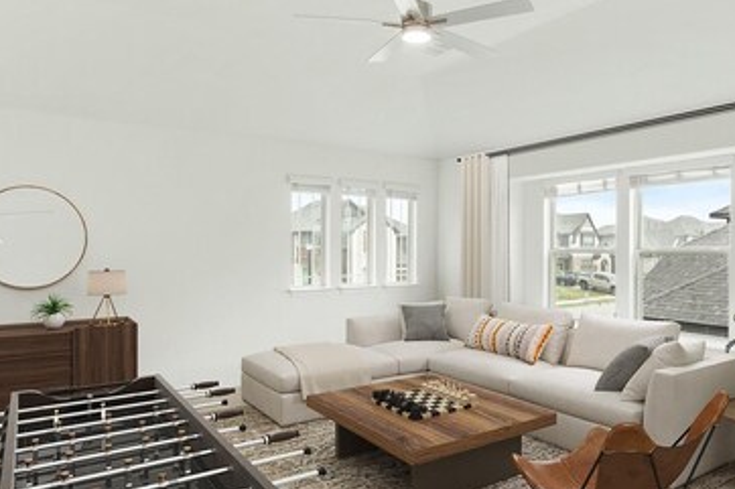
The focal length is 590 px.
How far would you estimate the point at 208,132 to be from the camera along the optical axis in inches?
226

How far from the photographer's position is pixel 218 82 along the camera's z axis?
5.08 metres

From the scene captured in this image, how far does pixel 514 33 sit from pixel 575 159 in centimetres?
149

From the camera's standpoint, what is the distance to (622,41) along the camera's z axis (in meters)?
3.95

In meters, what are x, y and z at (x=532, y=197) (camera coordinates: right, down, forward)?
(1.79, -0.50, 6.10)

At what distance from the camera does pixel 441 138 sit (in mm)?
6460

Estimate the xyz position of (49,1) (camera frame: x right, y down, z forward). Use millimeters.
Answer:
(-1981, -1546, 4004)

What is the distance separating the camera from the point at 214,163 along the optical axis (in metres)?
5.77

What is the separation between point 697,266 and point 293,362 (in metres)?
3.36

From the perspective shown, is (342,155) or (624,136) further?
(342,155)

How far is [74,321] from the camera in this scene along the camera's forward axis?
4990mm

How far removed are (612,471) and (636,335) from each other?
2321 millimetres

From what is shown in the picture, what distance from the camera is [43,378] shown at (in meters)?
4.47

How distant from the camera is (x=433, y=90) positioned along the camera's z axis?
18.5ft

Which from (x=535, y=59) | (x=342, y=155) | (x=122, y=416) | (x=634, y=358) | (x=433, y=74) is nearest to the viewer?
(x=122, y=416)

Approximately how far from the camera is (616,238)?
5.19 meters

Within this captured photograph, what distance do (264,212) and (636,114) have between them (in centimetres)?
360

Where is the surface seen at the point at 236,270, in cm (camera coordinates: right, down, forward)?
(-123, 26, 589)

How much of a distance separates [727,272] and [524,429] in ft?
7.82

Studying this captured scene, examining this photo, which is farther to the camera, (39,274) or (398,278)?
(398,278)

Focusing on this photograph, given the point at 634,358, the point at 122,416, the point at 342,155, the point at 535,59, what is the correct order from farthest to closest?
the point at 342,155
the point at 535,59
the point at 634,358
the point at 122,416

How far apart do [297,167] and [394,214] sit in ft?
4.37

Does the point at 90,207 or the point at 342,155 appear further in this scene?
the point at 342,155
